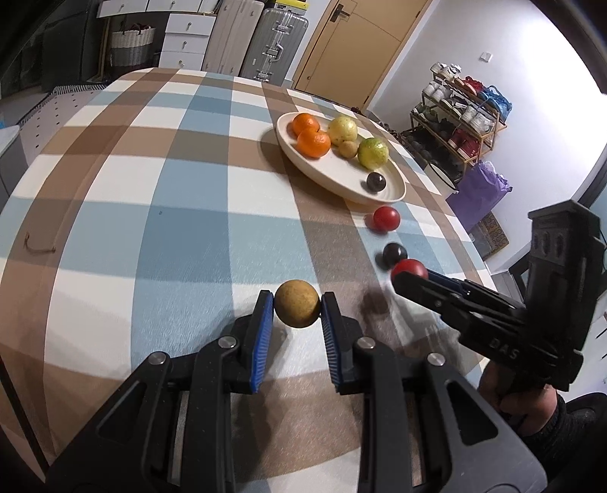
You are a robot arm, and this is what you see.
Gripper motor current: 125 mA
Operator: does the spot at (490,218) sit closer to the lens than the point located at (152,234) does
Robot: No.
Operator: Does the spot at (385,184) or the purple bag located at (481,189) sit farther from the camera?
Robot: The purple bag located at (481,189).
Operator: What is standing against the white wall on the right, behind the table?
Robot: A shoe rack
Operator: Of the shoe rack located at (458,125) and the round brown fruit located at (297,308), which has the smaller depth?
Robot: The round brown fruit.
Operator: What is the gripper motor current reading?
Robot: The gripper motor current is 125 mA.
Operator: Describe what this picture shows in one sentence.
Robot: A black gripper holds a round brown fruit-like object above a table with a checkered cloth, with a plate of fruit further back.
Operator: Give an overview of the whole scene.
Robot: A table covered with a blue, brown and white checkered cloth fills most of the view, with a white plate of colorful round fruits near its far end. Two black grippers are in view, one in front and another on the right held by a person's hand. Suitcases, white drawers, a wooden door and a rack of shoes are in the background.
